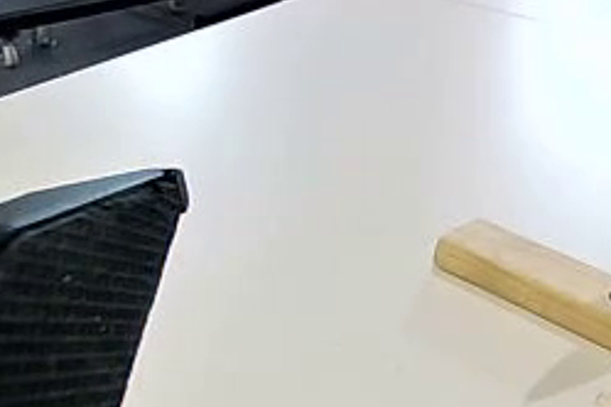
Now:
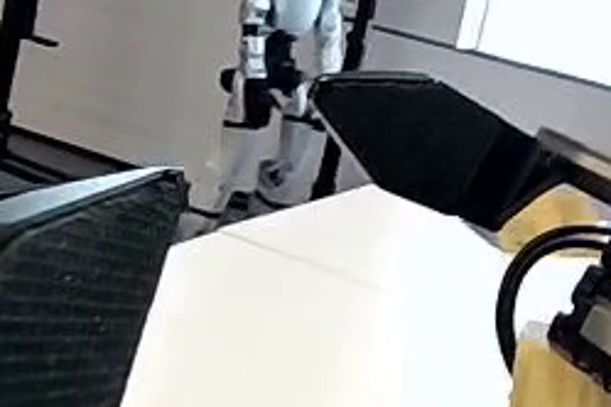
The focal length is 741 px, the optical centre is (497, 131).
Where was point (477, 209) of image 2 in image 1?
moved
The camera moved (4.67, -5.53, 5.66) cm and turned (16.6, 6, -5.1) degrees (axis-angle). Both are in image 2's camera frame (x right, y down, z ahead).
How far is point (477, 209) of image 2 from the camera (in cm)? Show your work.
Same point in image 1: it moved, so can't triangulate
Depth ≈ 19.4 cm
